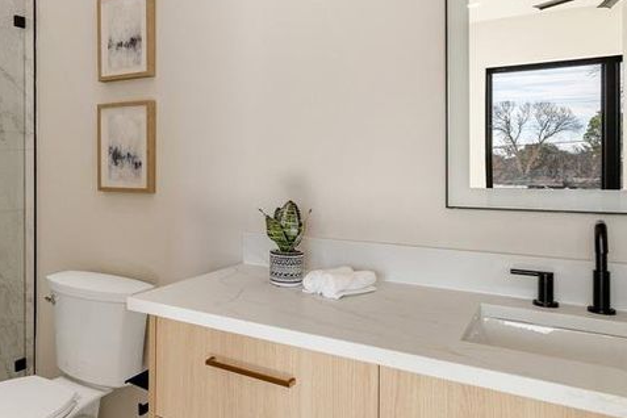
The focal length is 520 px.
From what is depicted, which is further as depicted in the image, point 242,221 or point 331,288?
point 242,221

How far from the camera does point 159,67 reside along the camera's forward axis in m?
1.78

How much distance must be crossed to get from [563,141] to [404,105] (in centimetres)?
37

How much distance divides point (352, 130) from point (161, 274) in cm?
87

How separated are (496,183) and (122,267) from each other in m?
1.31

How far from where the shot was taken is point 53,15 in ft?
6.56

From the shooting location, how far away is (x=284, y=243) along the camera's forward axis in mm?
1424

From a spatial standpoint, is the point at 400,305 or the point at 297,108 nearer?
the point at 400,305

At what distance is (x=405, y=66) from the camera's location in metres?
1.45

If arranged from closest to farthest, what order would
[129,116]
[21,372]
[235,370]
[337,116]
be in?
[235,370], [337,116], [129,116], [21,372]

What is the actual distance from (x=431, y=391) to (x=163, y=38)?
56.1 inches

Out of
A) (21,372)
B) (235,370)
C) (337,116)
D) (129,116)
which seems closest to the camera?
(235,370)

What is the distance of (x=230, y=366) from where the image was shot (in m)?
1.10

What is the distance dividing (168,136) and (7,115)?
3.02ft

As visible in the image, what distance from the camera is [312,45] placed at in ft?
5.09

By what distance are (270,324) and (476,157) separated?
706 millimetres

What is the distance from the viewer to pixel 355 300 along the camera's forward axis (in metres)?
1.30

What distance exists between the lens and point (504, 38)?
1.37 meters

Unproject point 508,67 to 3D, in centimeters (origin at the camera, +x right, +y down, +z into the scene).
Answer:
(46, -36, 138)

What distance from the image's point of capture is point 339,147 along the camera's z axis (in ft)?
5.07

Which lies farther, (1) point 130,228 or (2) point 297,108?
(1) point 130,228

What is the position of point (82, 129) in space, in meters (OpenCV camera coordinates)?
(-0.95, -0.32, 1.96)

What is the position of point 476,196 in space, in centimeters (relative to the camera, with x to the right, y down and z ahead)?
(39, -4, 142)
